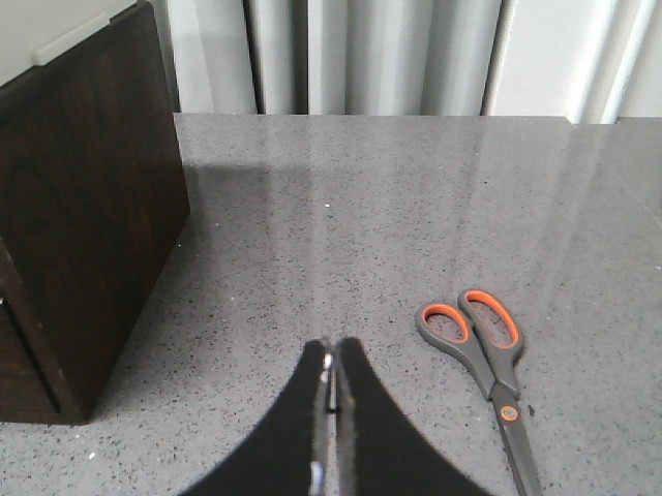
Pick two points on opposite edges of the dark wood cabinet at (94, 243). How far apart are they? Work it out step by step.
Real size: about 24.5 cm
Edge pixels: (94, 34), (94, 407)
Size in pixels = 407 - 34 = 373 px
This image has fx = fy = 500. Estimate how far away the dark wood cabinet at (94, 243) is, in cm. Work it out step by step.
Depth = focal length * real size / size in pixels = 500 * 24.5 / 373 = 32.8 cm
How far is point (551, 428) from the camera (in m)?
0.34
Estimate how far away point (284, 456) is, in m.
0.07
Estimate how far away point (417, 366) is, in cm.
37.7
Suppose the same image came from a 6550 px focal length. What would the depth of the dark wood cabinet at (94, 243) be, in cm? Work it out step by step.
Depth = focal length * real size / size in pixels = 6550 * 24.5 / 373 = 430.2 cm
